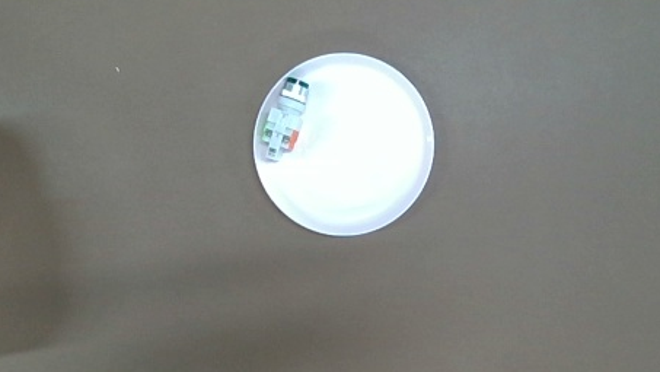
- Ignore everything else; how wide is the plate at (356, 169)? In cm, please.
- Approximately 18.4 cm.
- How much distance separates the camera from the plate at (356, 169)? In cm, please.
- Approximately 59.4 cm.
